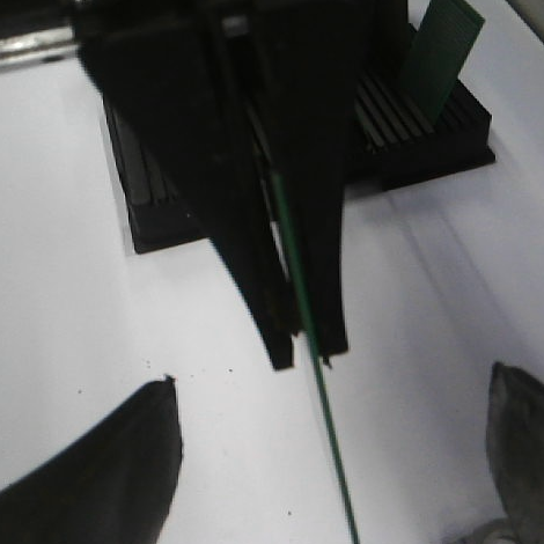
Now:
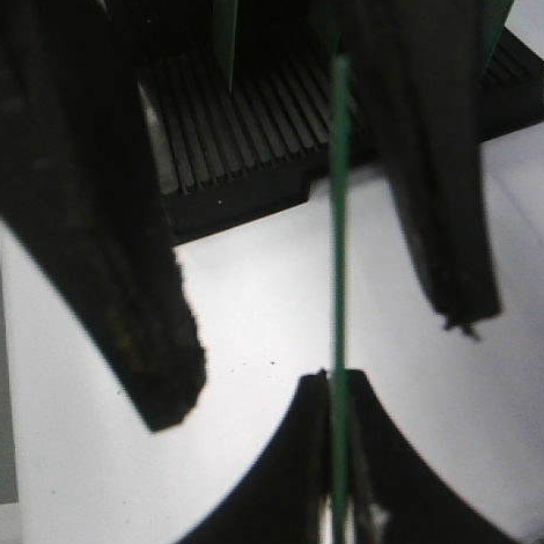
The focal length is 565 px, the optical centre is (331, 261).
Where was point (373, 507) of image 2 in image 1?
on the gripper
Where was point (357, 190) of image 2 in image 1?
hidden
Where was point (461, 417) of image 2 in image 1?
[399, 426]
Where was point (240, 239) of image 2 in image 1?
[204, 251]
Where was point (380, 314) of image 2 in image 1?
hidden
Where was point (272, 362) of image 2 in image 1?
[230, 370]
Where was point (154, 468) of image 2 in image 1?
hidden
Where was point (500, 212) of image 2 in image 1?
[443, 244]
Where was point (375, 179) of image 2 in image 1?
hidden
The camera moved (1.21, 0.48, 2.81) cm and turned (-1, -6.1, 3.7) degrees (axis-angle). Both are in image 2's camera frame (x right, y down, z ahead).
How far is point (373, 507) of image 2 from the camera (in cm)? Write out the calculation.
Match in image 1: it moves with the camera, so can't triangulate
Depth by eye ≈ 6.9 cm
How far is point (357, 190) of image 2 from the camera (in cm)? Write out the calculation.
Match in image 1: hidden, so can't triangulate
Depth by eye ≈ 35.3 cm
